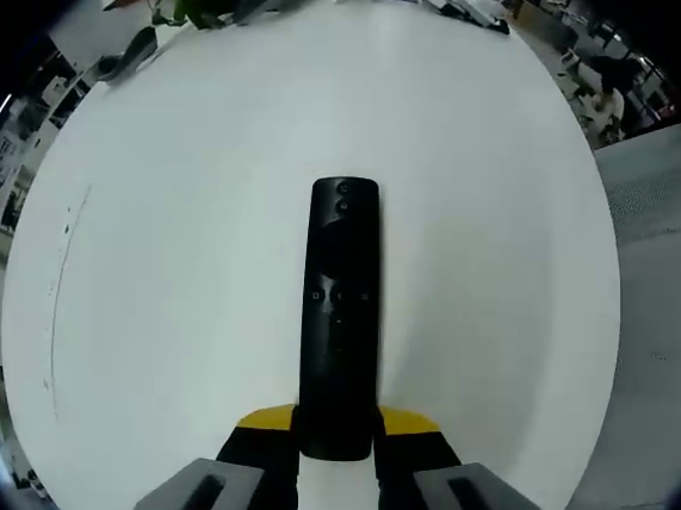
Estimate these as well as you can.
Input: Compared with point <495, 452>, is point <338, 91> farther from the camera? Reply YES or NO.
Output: YES
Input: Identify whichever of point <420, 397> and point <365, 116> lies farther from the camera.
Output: point <365, 116>
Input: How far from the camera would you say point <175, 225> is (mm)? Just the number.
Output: 150
